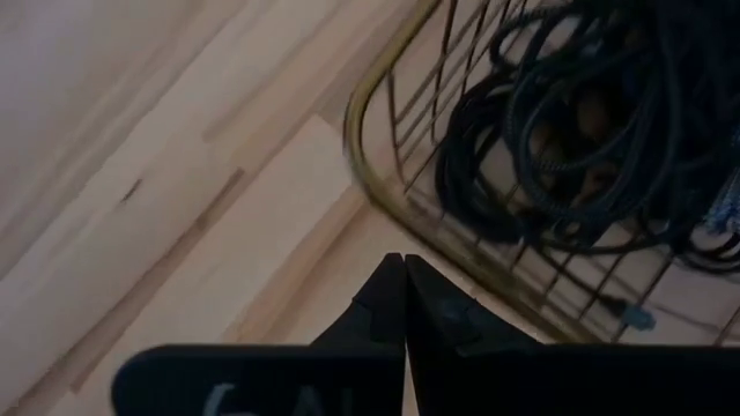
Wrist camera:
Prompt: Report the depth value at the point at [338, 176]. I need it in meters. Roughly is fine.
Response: I'd say 0.22 meters.

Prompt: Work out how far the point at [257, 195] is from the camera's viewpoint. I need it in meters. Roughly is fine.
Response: I'd estimate 0.21 meters.

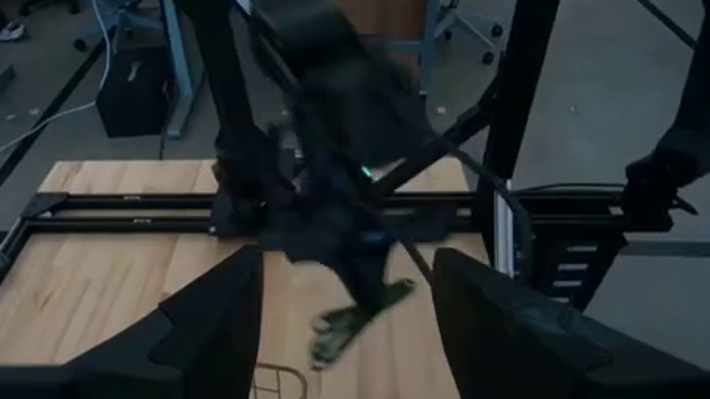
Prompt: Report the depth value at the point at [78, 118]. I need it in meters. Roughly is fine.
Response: I'd say 2.67 meters.

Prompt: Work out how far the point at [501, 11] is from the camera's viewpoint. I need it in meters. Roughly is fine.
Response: I'd estimate 3.59 meters.

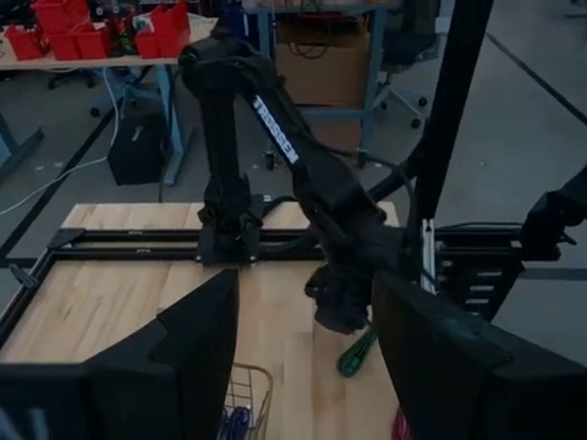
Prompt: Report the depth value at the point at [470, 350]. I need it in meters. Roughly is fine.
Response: I'd say 0.07 meters.

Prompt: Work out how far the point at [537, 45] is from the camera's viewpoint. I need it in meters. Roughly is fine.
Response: I'd estimate 4.55 meters.

